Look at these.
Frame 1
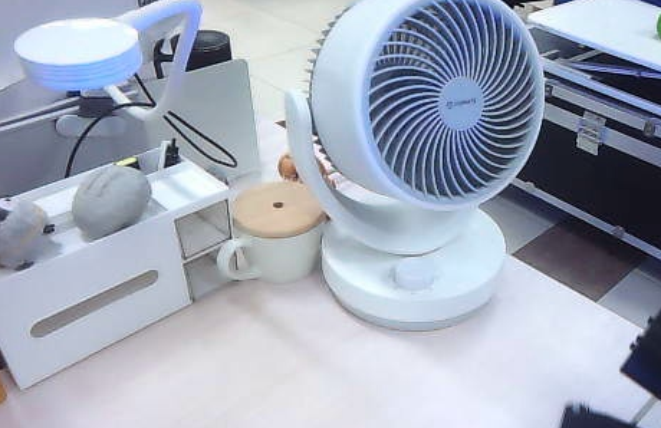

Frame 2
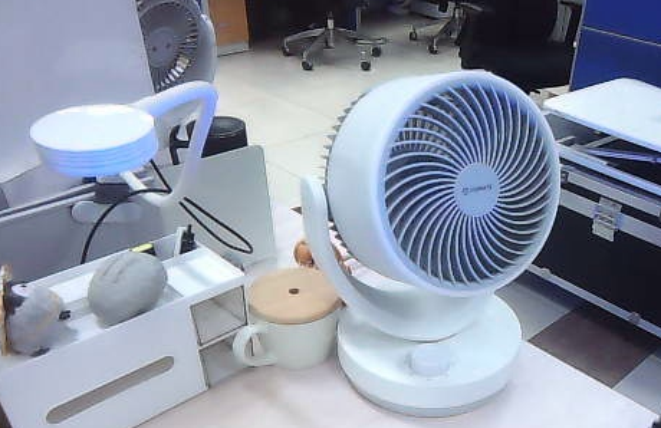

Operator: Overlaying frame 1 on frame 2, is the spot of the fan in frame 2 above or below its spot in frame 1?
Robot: below
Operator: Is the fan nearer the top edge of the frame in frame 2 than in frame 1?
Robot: no
